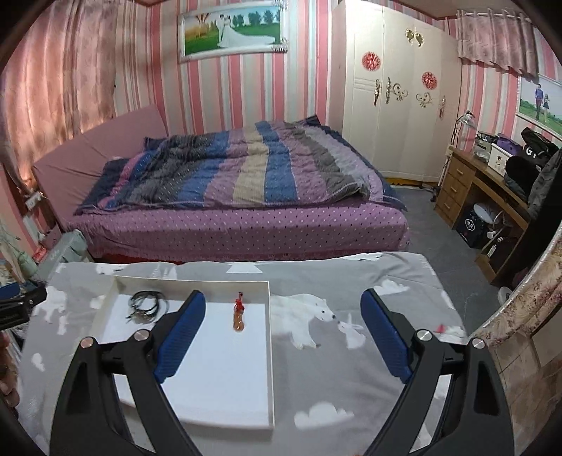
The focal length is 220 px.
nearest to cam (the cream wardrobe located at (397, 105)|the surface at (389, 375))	the surface at (389, 375)
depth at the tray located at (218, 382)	0.247 m
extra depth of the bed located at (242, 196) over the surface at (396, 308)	0.720 m
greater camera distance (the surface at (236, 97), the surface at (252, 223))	the surface at (236, 97)
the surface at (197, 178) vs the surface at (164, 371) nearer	the surface at (164, 371)
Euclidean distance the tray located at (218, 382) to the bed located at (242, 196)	0.906 m
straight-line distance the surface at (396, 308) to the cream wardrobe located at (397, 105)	2.321 m
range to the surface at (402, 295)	0.363 m
